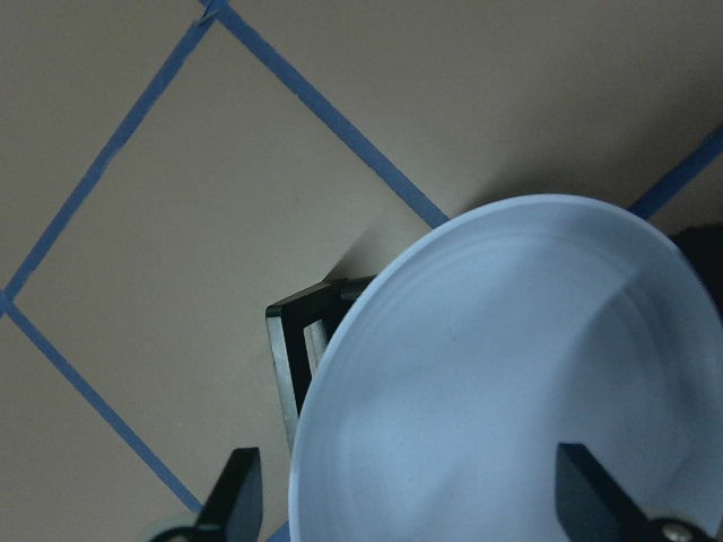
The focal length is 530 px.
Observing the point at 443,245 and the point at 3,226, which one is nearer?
the point at 443,245

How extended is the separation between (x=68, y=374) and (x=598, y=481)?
338 mm

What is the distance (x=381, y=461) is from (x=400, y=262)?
9.1 centimetres

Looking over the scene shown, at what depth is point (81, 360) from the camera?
1.128 feet

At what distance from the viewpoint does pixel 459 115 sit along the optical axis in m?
0.264

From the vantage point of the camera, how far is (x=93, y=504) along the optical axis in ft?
1.178

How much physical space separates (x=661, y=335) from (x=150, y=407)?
0.964 feet

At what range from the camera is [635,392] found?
0.768 feet

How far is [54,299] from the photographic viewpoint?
341 millimetres

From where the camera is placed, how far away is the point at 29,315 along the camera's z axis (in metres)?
0.347

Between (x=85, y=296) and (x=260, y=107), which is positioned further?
(x=85, y=296)

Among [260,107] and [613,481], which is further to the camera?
[260,107]

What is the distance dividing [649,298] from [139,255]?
0.906 ft

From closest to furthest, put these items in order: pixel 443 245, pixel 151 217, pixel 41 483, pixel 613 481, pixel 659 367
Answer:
pixel 613 481
pixel 443 245
pixel 659 367
pixel 151 217
pixel 41 483

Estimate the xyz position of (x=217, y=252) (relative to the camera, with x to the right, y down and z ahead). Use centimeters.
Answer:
(-8.9, -1.0, 30.8)

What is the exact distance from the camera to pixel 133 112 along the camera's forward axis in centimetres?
30.4

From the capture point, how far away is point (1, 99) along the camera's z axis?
32.2 cm

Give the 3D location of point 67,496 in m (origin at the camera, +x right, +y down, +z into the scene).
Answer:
(-0.210, 0.157, 0.363)

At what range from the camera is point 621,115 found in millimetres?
247

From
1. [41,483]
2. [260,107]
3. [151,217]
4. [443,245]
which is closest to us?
[443,245]

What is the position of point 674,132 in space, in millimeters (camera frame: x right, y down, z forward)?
(140, -63, 243)

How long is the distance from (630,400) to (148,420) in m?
0.282

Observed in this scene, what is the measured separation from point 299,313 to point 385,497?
0.087 metres
